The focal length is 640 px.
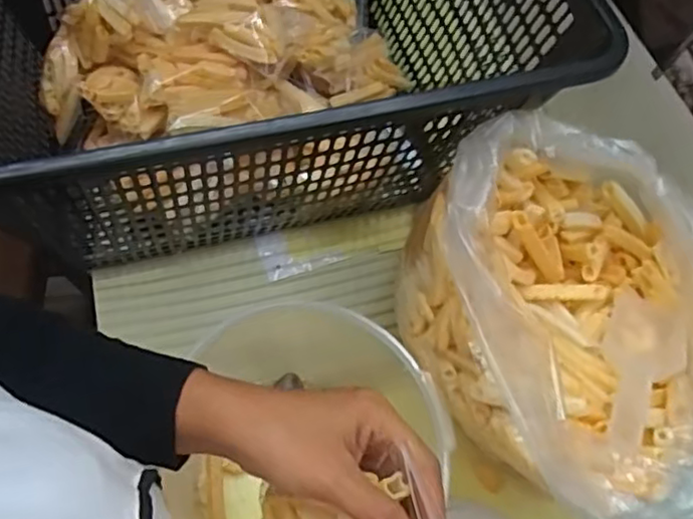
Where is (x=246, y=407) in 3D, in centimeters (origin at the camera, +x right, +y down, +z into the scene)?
(-5.7, 7.9, 36.7)

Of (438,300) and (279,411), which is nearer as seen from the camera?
(279,411)

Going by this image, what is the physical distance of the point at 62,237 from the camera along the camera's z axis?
562mm

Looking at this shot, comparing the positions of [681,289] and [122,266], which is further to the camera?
[122,266]

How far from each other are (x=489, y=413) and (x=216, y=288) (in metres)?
0.339

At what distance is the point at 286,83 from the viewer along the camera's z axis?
72.4 centimetres

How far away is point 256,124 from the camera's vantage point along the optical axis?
0.430 metres

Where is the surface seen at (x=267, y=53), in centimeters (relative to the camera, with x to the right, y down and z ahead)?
(-8.7, -22.5, 66.5)

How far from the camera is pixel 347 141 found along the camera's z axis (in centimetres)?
51.3

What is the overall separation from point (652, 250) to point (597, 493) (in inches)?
9.74

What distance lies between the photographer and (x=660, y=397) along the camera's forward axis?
51.3 cm

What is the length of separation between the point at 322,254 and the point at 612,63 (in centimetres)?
36.9

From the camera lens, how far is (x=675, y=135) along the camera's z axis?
29.56 inches

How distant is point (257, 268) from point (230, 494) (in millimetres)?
227

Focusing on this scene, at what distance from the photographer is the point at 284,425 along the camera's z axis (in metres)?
0.364

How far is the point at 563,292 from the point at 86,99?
508mm

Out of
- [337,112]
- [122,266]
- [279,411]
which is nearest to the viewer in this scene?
[279,411]

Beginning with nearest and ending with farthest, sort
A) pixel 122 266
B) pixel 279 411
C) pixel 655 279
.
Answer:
pixel 279 411 < pixel 655 279 < pixel 122 266

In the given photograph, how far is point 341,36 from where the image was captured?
74.3 cm

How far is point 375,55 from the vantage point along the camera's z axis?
759 millimetres

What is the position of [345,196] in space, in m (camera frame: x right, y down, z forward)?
(-0.003, -0.067, 0.644)

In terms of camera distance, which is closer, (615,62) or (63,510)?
(63,510)

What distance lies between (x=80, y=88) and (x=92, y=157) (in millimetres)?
299
